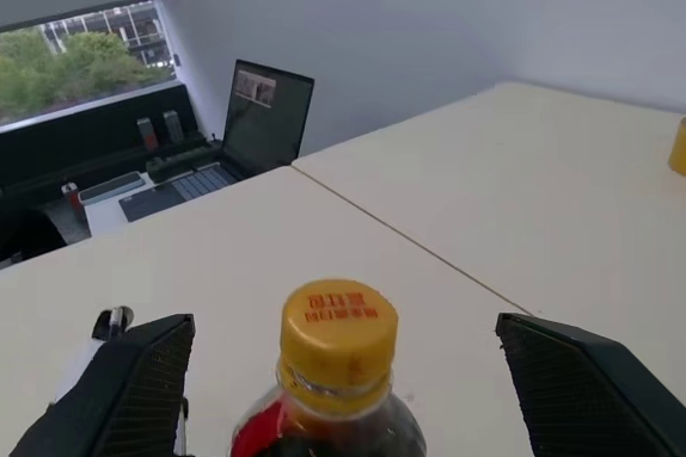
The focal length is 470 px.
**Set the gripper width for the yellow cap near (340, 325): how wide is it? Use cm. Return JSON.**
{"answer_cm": 2.3}

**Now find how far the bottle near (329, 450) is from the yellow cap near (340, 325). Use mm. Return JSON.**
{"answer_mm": 34}

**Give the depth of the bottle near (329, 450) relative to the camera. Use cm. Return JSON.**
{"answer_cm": 11.1}

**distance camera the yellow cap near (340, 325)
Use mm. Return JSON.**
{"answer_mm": 95}

